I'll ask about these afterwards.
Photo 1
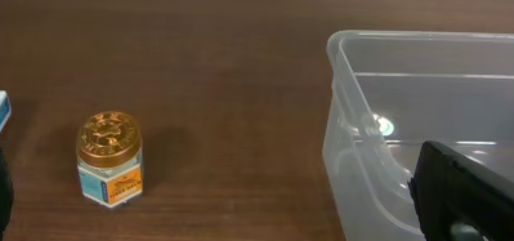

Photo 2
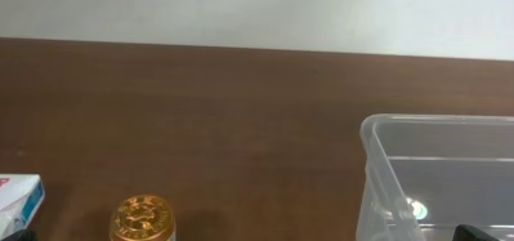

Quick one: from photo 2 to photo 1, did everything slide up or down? up
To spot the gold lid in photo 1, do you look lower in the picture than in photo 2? no
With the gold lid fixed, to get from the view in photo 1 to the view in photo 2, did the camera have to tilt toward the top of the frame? yes
